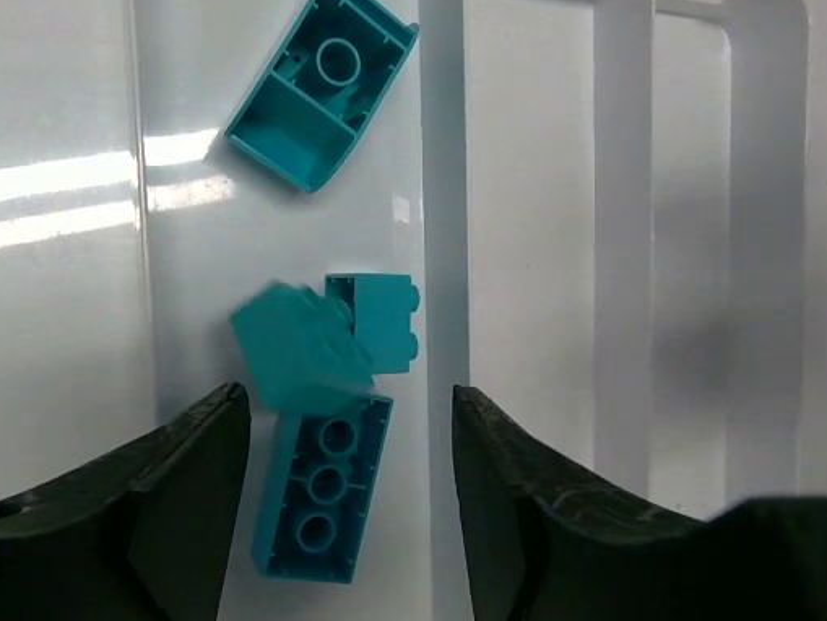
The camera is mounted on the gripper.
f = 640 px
the cyan lego at pixel [309, 109] end-to-end length (millimetres): 59
the cyan lego at pixel [309, 109] width, estimated (millimetres): 31
